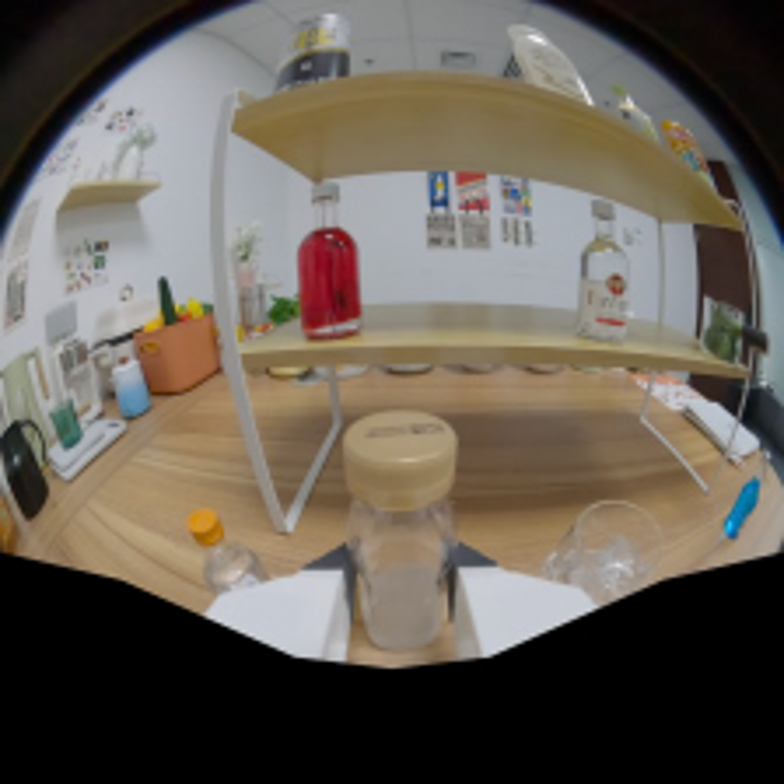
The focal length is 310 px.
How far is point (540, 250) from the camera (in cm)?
168.9
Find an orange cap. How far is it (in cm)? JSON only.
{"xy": [204, 526], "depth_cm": 11.6}
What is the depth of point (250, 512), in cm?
25.4
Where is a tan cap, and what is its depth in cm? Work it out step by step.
Location: (393, 460)
Edge pixels: (344, 460), (453, 460)
Span in the image = 453 - 344 = 109 px
True span: about 3.1 cm
Depth = focal length * true span / span in the image = 310 * 3.1 / 109 = 8.8 cm
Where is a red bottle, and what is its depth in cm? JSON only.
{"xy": [330, 306], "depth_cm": 17.1}
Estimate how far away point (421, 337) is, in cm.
17.2
